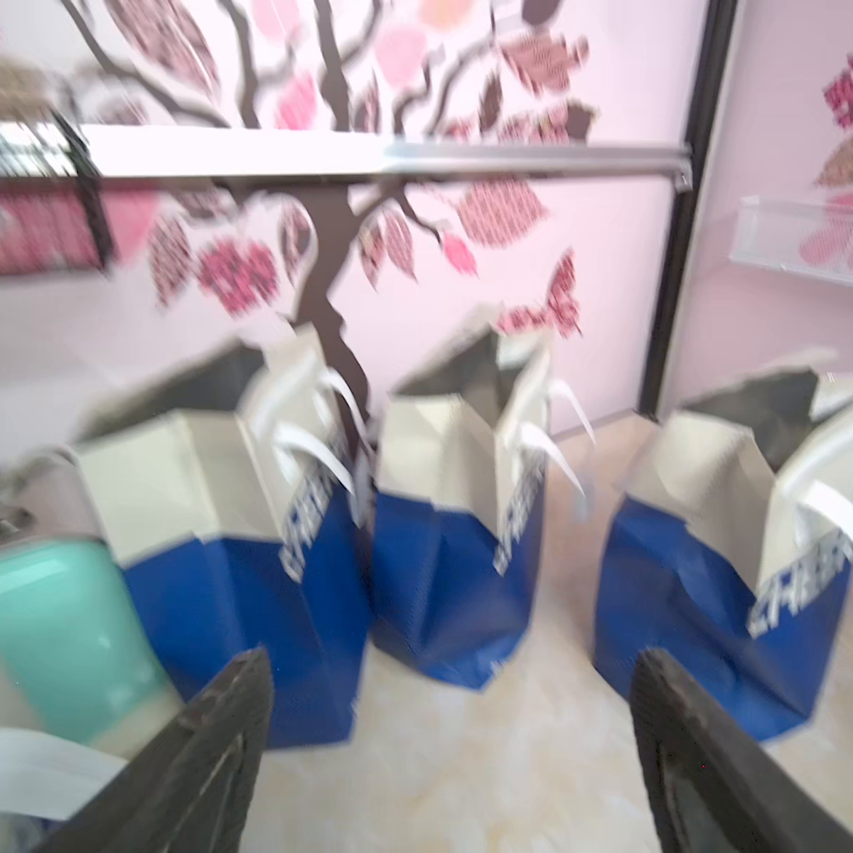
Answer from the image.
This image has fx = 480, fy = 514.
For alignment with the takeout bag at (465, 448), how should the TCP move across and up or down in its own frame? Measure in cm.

Move the gripper 1.5 cm to the right and 8.9 cm down.

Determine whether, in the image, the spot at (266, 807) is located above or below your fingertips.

In the image, the spot at (266, 807) is below the fingertips.

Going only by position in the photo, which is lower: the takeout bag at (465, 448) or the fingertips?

The fingertips are lower in the photo.

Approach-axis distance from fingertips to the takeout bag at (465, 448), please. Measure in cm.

That'd be 23.0 cm.

